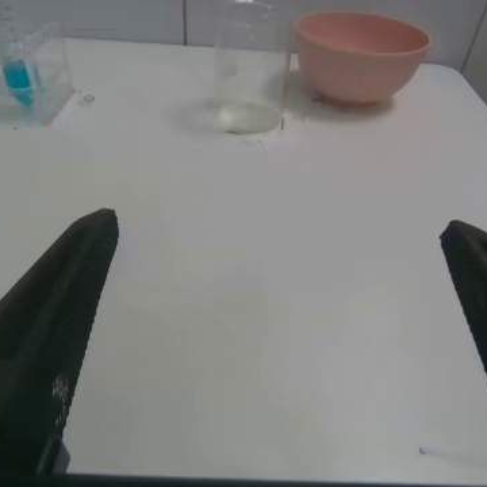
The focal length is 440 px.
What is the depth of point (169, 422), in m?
0.221
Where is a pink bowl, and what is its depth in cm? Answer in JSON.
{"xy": [352, 61], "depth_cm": 43.3}
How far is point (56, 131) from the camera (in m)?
0.429
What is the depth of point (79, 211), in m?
0.340
